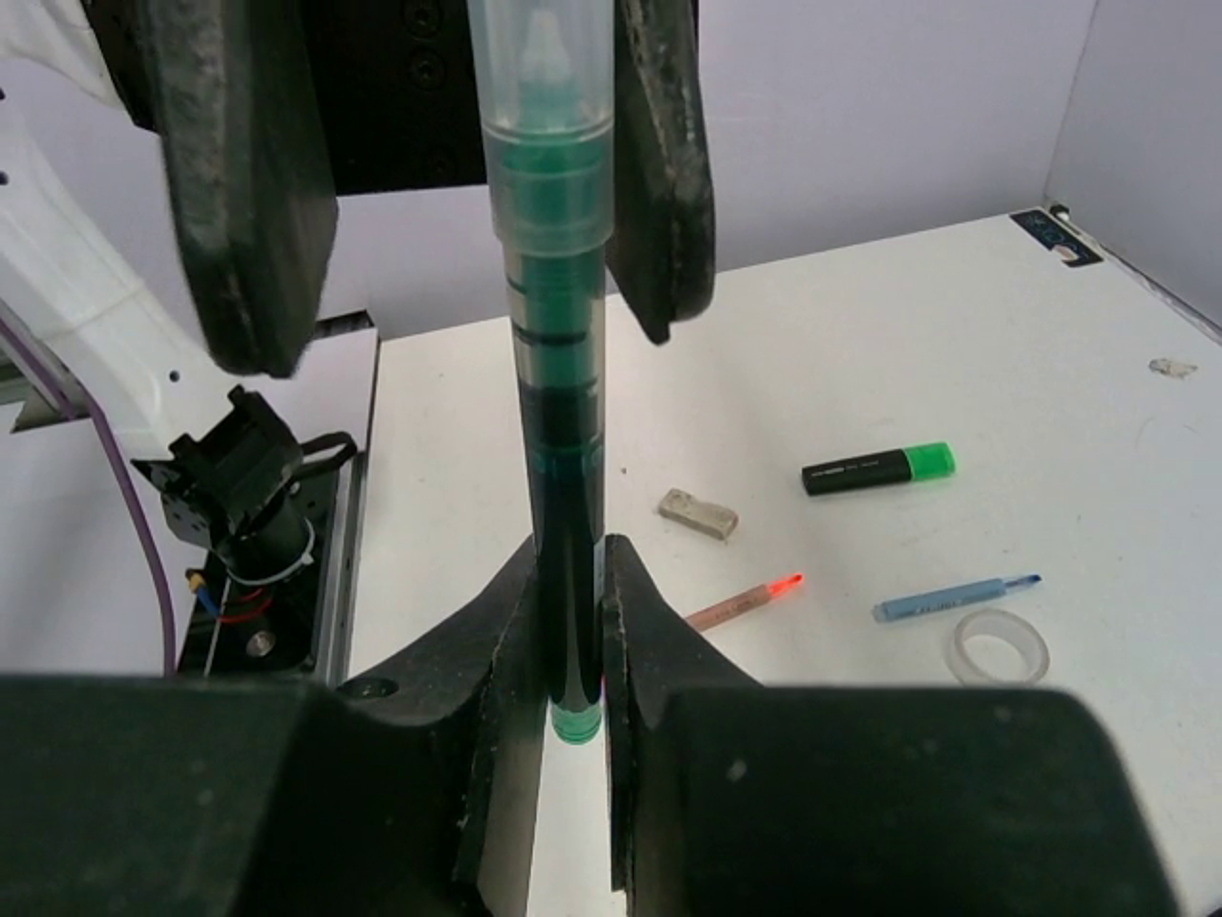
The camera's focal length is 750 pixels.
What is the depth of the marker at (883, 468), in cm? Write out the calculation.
Real size ~ 10.8 cm
Edges: (802, 482), (953, 457)
Size in the image = sqrt((953 - 802)**2 + (482 - 457)**2) = 153 px
Distance from the camera = focal length * real size / size in the image = 750 * 10.8 / 153 = 52.9 cm
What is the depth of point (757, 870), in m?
0.030
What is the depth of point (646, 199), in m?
0.068
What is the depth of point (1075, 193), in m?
0.759
